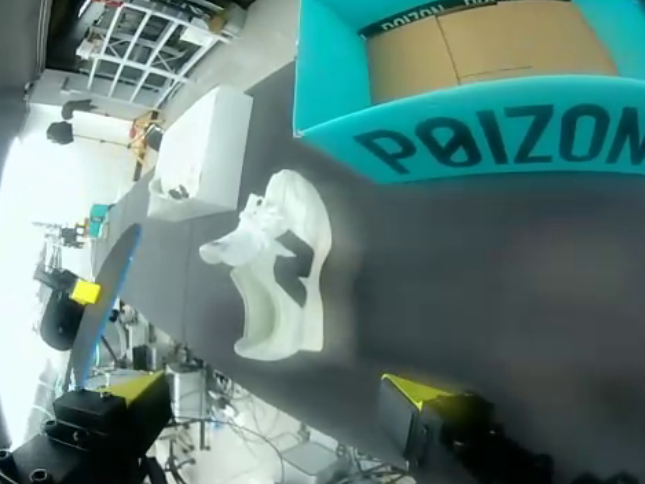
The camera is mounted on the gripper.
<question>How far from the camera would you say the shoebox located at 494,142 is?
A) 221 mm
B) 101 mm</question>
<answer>A)</answer>
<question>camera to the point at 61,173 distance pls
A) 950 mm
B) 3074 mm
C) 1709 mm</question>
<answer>B)</answer>
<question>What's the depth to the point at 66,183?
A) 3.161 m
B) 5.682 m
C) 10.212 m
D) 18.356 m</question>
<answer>A)</answer>
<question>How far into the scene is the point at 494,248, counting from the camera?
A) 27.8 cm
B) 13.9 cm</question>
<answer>A)</answer>
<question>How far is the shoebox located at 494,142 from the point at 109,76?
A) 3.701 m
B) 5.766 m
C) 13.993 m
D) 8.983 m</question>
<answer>B)</answer>
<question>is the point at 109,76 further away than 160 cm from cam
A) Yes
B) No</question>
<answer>A)</answer>
